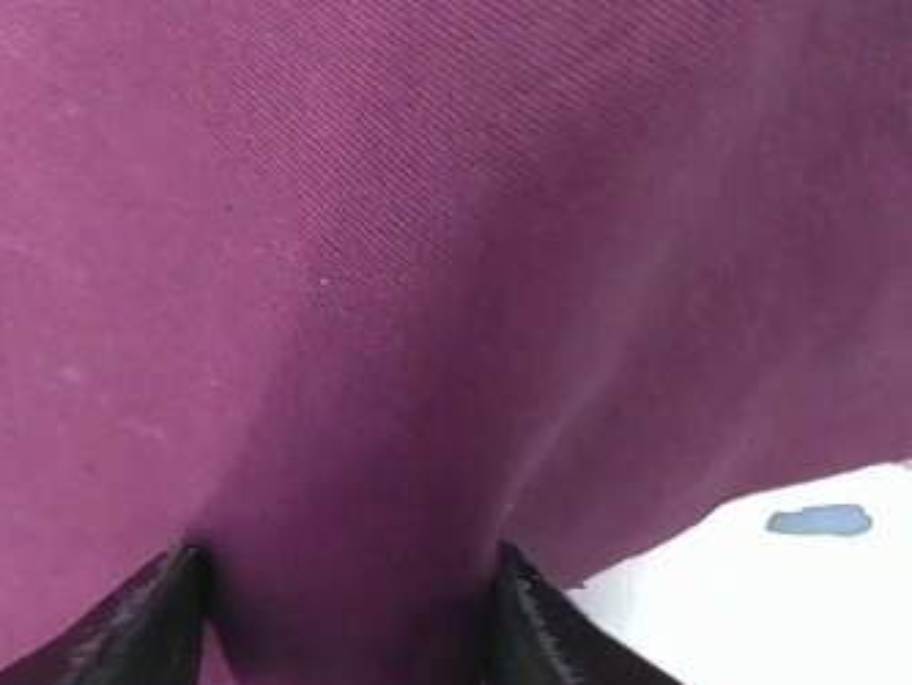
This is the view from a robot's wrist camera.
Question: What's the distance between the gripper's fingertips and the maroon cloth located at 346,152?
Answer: About 0.059 meters

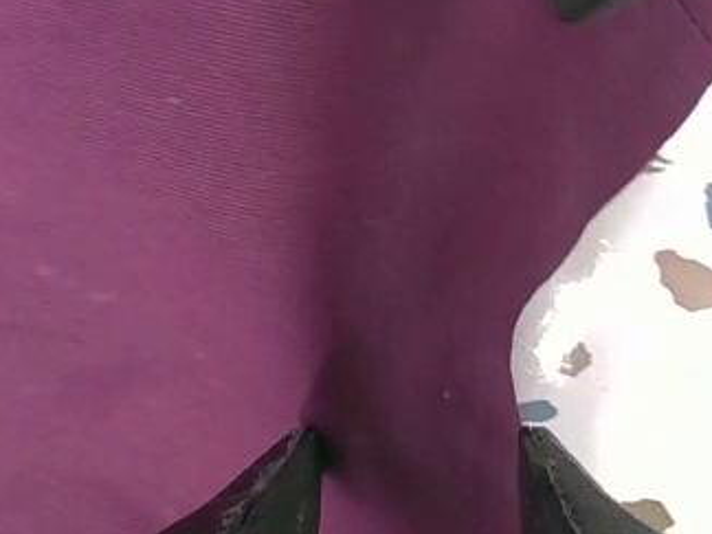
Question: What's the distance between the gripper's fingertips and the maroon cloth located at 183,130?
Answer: About 0.066 meters

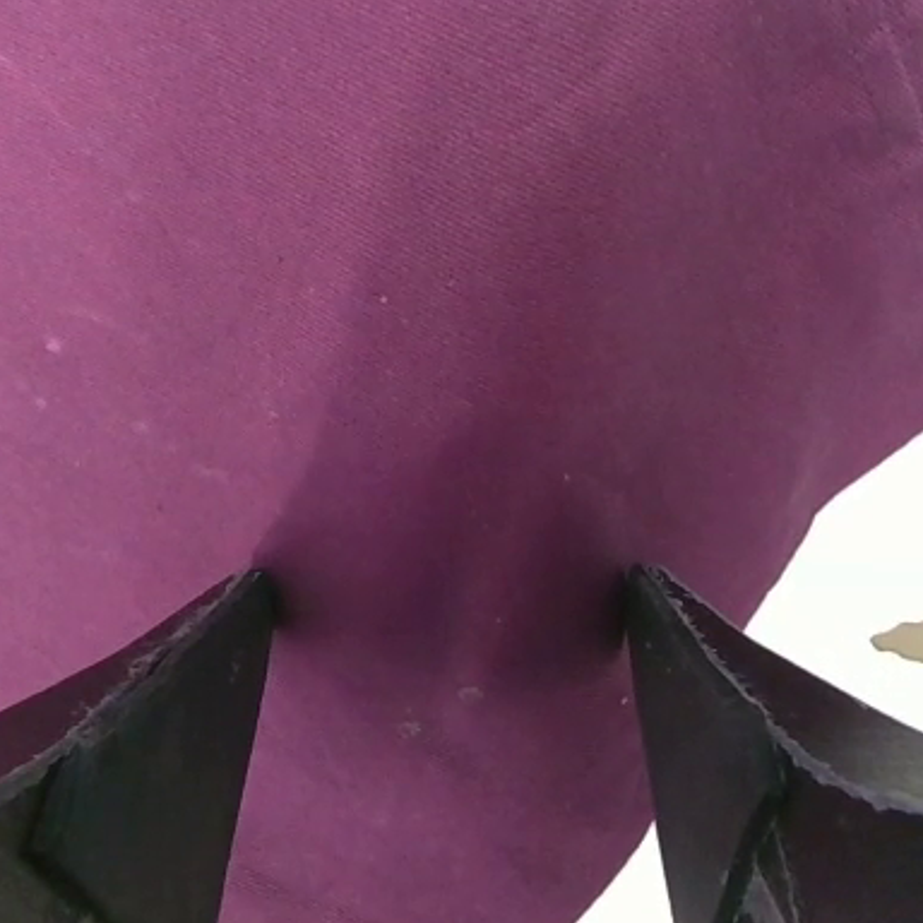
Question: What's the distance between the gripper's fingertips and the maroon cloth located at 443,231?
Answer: About 0.054 meters

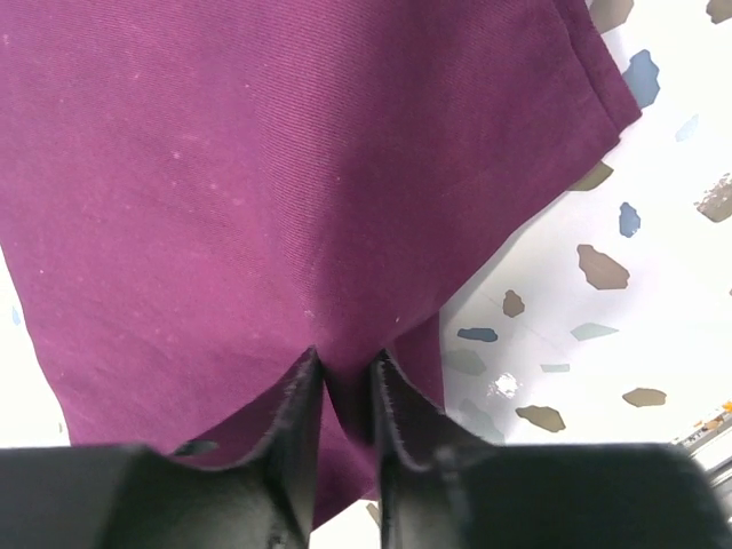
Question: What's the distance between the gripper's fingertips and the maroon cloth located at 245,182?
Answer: About 0.064 meters

